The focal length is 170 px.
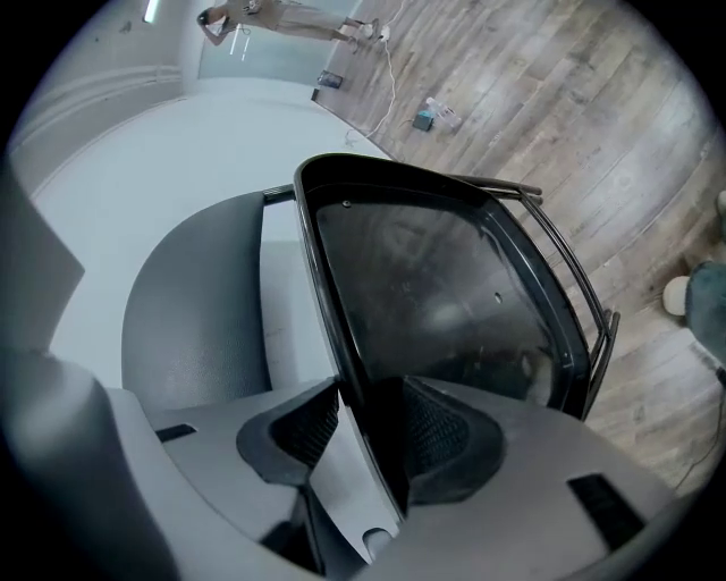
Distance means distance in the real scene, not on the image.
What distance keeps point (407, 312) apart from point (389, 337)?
0.028 m

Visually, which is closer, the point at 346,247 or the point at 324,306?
the point at 324,306

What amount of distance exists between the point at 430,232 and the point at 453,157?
916mm

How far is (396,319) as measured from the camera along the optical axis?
0.143m

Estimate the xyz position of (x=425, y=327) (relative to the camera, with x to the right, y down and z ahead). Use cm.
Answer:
(5.5, 3.1, 14.9)

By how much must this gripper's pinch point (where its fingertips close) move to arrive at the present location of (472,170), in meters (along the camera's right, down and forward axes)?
(0.551, -0.676, 0.572)

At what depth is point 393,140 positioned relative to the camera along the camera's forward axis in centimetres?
87.2

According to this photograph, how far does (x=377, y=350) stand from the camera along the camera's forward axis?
0.133 meters

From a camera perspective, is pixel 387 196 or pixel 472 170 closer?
pixel 387 196

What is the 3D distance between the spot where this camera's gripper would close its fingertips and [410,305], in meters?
0.076

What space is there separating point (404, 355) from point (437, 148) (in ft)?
3.635

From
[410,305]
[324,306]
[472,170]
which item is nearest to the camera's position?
[324,306]

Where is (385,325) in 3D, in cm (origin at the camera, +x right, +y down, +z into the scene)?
(1.6, 2.7, 14.0)

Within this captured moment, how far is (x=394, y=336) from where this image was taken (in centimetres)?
13.9

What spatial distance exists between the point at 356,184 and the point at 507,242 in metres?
0.276

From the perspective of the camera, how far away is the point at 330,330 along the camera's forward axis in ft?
0.336

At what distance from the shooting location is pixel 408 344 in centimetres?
14.0

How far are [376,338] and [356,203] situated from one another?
0.141 metres

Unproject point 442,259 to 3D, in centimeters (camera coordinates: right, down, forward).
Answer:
(8.9, -3.9, 18.6)

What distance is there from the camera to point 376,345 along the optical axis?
0.440 ft

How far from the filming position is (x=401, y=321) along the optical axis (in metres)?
0.144

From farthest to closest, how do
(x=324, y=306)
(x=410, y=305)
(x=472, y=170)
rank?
(x=472, y=170), (x=410, y=305), (x=324, y=306)

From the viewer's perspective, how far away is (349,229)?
159mm

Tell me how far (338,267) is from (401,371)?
0.103 metres
